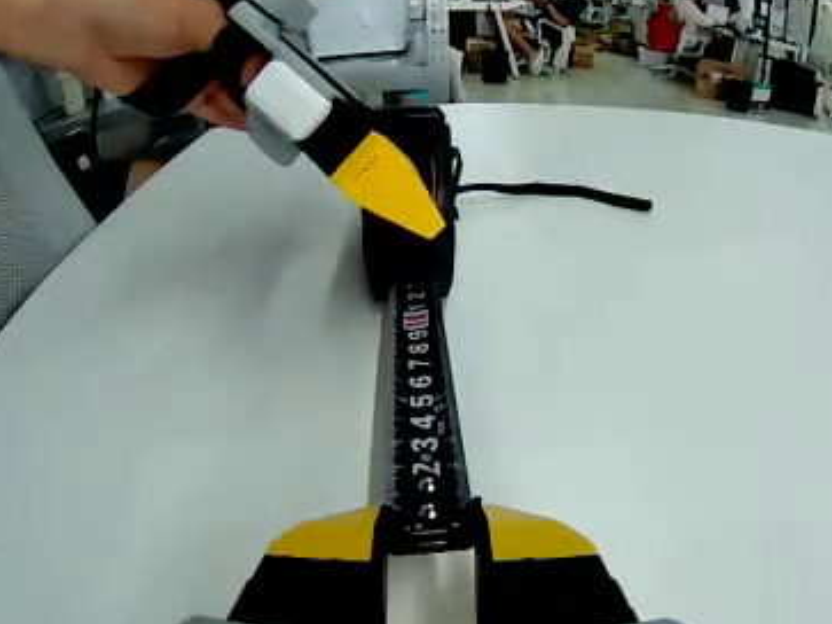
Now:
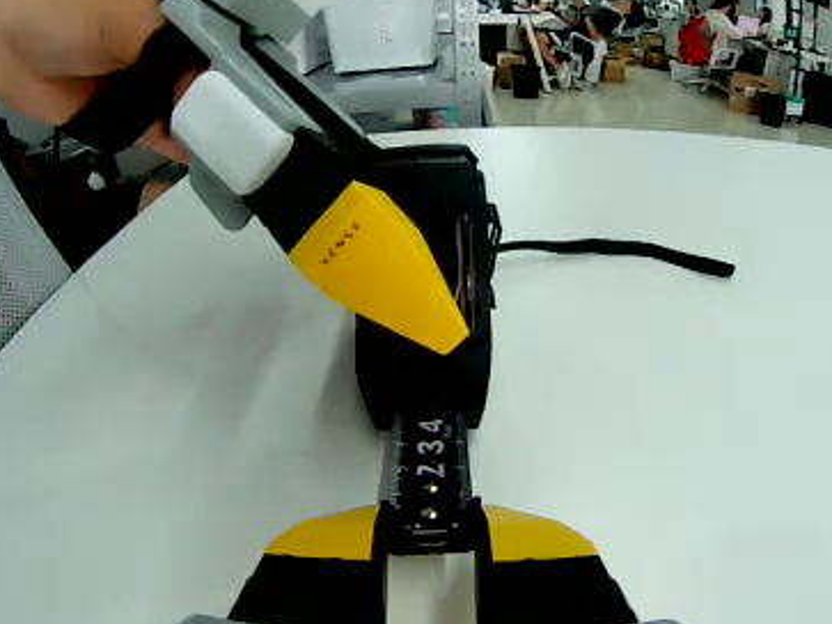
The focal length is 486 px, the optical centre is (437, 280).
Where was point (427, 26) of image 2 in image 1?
[399, 13]
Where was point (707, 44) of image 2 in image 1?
[675, 31]
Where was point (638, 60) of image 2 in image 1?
[606, 46]
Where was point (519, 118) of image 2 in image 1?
[488, 100]
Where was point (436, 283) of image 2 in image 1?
[423, 193]
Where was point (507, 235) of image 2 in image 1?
[472, 176]
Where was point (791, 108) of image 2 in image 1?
[758, 95]
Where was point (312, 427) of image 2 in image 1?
[323, 311]
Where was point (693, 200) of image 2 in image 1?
[627, 161]
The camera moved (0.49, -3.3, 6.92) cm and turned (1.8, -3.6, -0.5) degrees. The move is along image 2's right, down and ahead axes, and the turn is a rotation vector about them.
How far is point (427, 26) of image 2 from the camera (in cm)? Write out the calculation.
Match in image 1: (399, 13)
Lens distortion: too large to triangulate
Depth ~ 101.7 cm
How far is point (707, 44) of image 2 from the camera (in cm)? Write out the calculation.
Match in image 1: (675, 31)
Lens distortion: too large to triangulate
Depth ~ 386.3 cm
